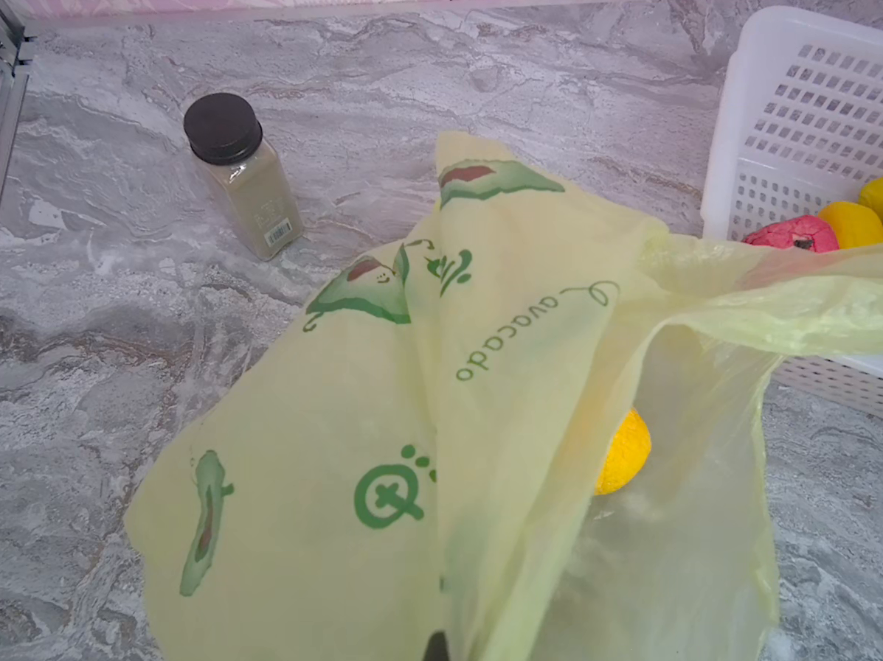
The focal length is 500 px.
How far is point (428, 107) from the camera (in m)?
0.454
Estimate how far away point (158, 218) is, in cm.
39.9
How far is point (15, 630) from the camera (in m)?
0.293
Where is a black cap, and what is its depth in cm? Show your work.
Location: (220, 120)
Edge pixels: (210, 94), (235, 162)
Size in pixels = sqrt((235 - 210)^2 + (162 - 94)^2) = 72 px
Actual size ≈ 4.3 cm
Distance from the camera = focal length * actual size / size in pixels = 500 * 4.3 / 72 = 29.9 cm
